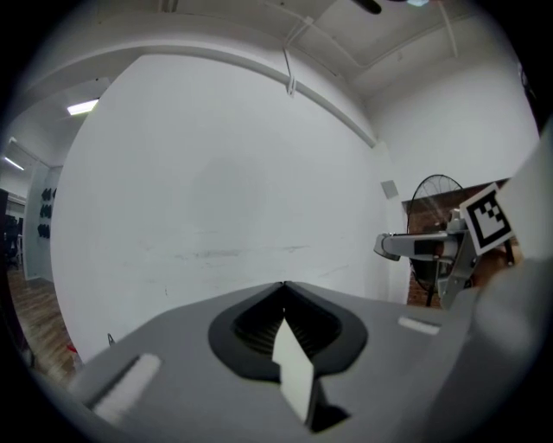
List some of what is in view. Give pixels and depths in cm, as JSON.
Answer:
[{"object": "plain white wall", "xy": [216, 173], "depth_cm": 40.3}]

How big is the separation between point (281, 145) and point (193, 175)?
39.6cm

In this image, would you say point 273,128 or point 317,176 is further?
point 317,176

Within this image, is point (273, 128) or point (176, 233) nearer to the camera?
point (176, 233)

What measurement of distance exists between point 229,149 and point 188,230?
1.048ft

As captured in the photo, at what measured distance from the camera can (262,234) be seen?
18.07 inches

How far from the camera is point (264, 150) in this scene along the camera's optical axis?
0.507 metres

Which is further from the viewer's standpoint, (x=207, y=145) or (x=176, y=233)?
(x=207, y=145)

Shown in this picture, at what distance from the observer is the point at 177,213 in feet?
1.085

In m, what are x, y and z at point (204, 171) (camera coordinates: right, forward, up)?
(-0.242, 0.383, 0.160)

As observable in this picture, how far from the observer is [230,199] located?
417 millimetres

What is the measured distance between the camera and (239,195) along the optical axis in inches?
17.14

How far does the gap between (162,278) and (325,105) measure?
55.84 inches

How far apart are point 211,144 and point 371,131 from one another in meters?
1.788

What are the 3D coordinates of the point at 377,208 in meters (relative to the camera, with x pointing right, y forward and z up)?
(0.913, 1.029, 0.112)

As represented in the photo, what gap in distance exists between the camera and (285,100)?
0.625 m

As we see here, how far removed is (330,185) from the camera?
2.274 feet

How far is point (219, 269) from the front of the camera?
37.3 centimetres
